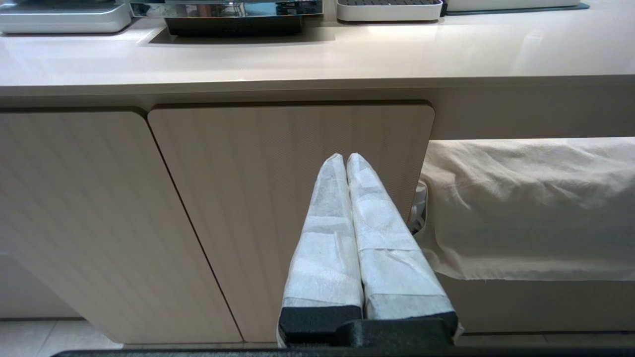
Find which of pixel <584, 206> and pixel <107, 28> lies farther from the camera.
Pixel <584, 206>
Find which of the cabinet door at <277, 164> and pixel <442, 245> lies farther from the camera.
Pixel <442, 245>
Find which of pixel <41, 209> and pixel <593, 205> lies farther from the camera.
Pixel <593, 205>
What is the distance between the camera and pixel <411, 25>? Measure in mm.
576 millimeters
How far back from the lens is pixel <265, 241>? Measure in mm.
644 millimeters
